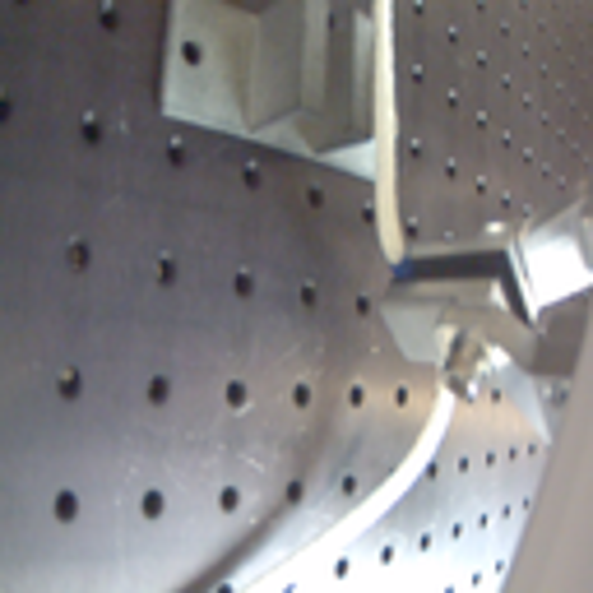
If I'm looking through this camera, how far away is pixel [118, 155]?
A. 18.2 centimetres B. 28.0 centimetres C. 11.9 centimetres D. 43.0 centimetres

C

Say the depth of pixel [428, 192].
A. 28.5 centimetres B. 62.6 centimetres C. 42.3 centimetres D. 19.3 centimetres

D

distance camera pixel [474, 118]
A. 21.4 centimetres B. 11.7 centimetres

A

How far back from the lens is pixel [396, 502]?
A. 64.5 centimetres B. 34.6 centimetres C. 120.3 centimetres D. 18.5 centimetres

D

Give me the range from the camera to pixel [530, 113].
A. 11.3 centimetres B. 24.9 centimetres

B

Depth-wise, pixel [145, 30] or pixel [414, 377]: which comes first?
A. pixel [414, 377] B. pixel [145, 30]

B

